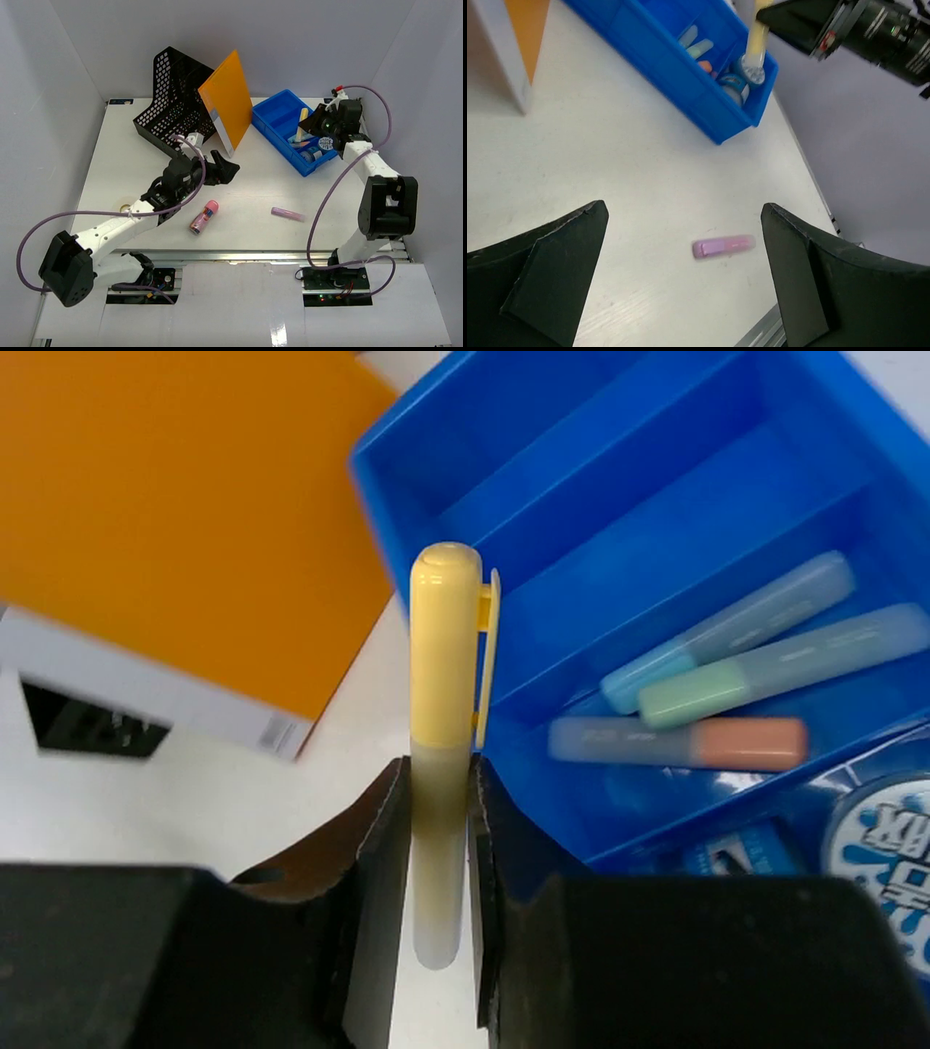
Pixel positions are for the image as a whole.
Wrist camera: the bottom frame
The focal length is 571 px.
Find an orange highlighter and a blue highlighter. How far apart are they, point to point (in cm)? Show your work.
Orange highlighter: at (683, 746), depth ~ 26.1 cm
Blue highlighter: at (725, 636), depth ~ 25.8 cm
Difference across the image ~ 5.3 cm
Depth difference = 26.1 - 25.8 = 0.3 cm
Total distance = sqrt(difference across the image**2 + depth difference**2) = sqrt(5.3**2 + 0.3**2) = 5.3 cm
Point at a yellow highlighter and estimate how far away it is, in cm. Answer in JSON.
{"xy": [445, 684], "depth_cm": 12.1}
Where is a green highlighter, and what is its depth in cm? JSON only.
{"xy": [787, 678], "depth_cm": 24.0}
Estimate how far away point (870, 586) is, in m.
0.244
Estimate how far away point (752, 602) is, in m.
0.255
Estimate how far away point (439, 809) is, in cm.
13.7
